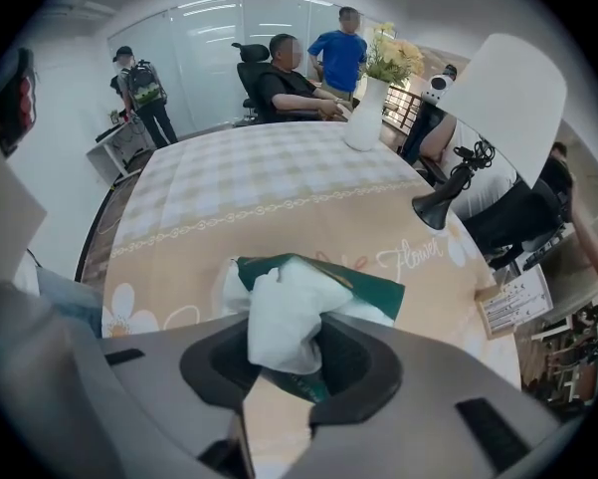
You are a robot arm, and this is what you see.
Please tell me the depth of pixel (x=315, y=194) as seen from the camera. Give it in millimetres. ~287mm
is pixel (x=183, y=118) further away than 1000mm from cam yes
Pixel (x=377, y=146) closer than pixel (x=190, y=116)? yes
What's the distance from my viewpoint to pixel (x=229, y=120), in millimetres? ~2446mm
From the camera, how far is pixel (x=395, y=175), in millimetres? ~359mm
